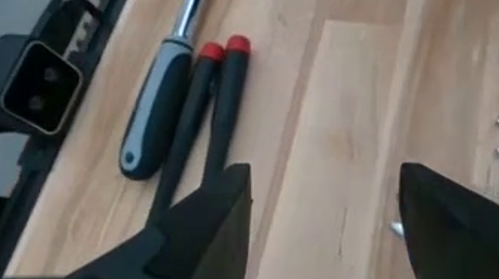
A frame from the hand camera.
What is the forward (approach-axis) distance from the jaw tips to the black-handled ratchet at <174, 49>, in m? It's 0.169m.
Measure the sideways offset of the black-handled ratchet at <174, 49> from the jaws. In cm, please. 7.1cm left, approximately.
